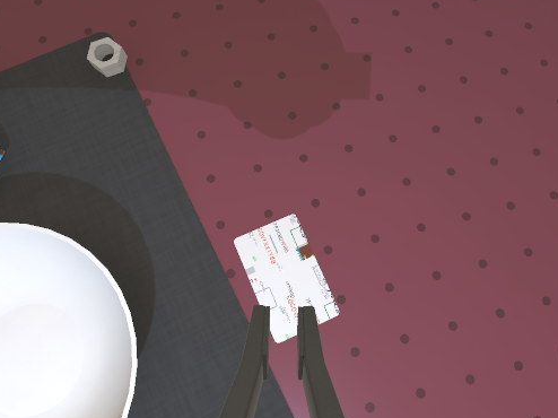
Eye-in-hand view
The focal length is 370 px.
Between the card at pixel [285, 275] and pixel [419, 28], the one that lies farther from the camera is pixel [419, 28].
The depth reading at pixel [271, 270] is 0.29 m.
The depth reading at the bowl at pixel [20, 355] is 0.27 m.
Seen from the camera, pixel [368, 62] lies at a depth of 0.33 m.
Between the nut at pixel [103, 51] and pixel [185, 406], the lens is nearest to pixel [185, 406].
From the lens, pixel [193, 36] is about 0.33 m away.
